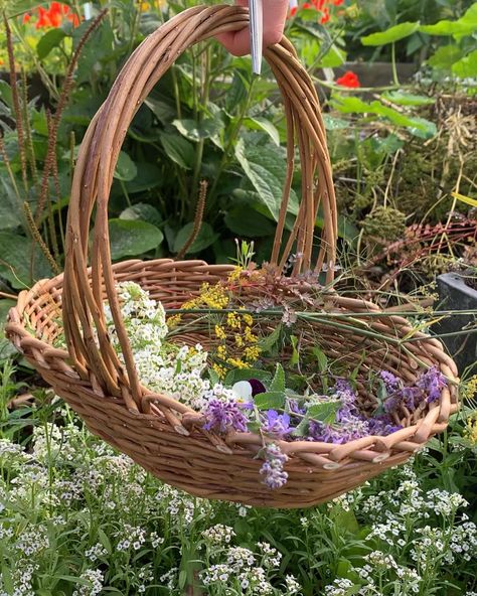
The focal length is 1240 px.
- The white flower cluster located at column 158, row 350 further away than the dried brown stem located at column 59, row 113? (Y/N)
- N.
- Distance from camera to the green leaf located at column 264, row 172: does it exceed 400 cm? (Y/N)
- N.
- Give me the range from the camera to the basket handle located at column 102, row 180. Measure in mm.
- Maybe 1079 mm.
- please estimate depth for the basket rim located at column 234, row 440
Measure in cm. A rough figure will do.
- It's 106 cm away.
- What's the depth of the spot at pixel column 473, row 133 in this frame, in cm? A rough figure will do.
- It's 215 cm away.
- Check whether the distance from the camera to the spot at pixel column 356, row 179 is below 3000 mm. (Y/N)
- Y.
